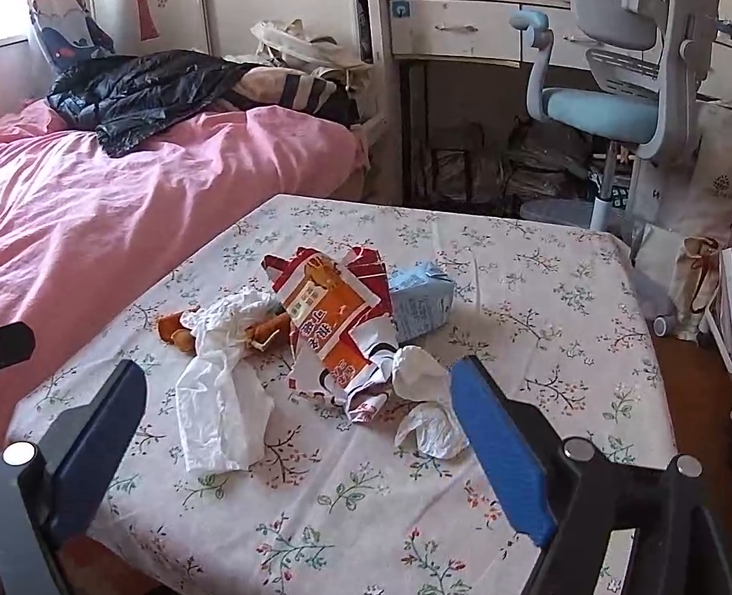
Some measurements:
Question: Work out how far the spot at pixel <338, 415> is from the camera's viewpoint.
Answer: 30.6cm

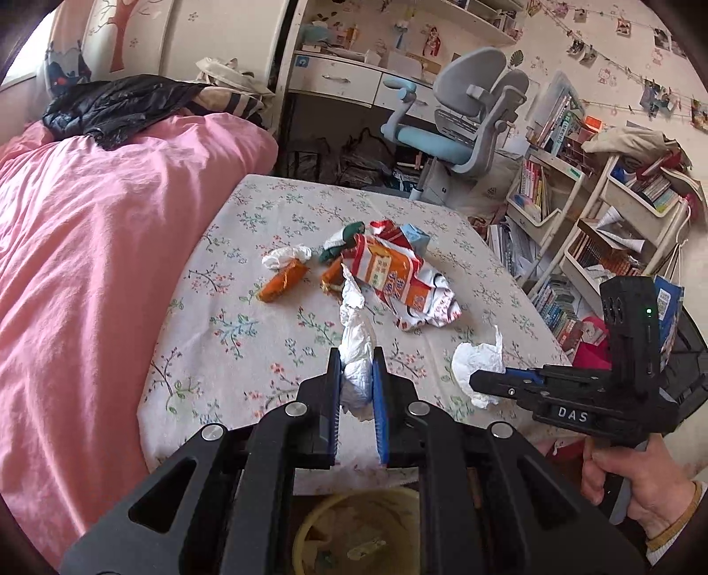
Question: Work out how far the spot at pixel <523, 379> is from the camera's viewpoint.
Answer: 16.8cm

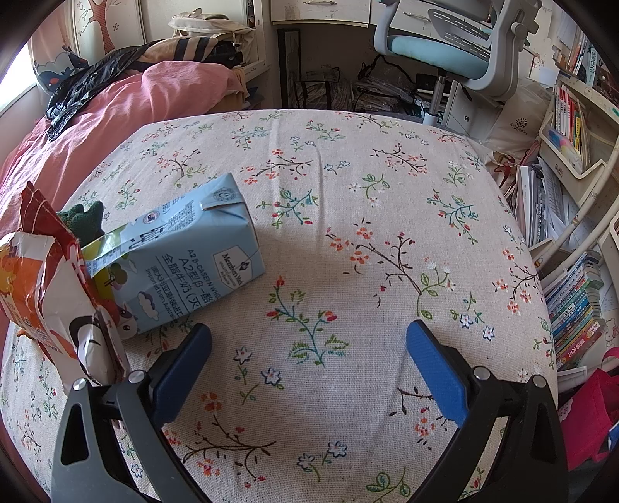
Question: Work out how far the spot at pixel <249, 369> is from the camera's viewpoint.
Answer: 10.3cm

